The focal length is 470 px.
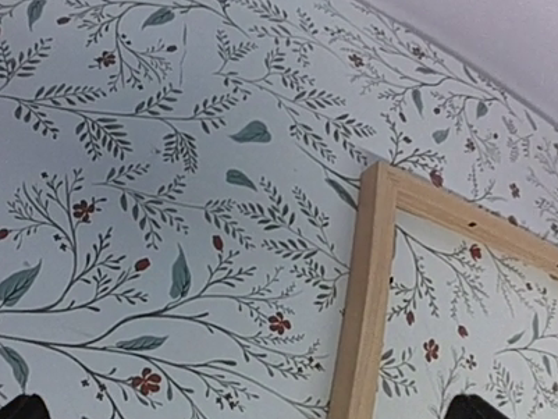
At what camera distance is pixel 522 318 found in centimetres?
39.5

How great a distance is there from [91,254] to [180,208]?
0.06 metres

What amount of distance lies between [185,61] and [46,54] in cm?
10.3

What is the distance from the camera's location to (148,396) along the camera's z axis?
24.6 cm

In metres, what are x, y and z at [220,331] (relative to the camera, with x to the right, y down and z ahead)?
(-0.034, 0.074, 0.277)

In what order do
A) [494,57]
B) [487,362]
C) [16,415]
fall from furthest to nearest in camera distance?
[494,57] > [487,362] > [16,415]

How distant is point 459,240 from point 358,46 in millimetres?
199

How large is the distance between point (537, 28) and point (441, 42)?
0.383 ft

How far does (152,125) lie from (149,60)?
55mm

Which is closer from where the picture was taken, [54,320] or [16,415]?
[16,415]

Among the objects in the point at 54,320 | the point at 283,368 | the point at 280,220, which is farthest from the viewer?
the point at 280,220

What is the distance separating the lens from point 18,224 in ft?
0.80

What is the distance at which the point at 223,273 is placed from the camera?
0.955ft

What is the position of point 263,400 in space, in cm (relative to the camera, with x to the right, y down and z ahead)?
(-0.8, 11.6, 27.3)

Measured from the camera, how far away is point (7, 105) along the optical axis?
0.867 feet

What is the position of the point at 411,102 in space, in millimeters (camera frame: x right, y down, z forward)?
(125, -99, 427)

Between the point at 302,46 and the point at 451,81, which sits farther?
the point at 451,81

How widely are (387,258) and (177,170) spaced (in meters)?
0.15

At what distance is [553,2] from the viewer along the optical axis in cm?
42.1

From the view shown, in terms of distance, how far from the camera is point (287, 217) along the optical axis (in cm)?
32.5

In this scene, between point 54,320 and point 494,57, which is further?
point 494,57

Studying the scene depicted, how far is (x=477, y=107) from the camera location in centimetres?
47.6

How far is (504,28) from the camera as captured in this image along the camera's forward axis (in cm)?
47.0
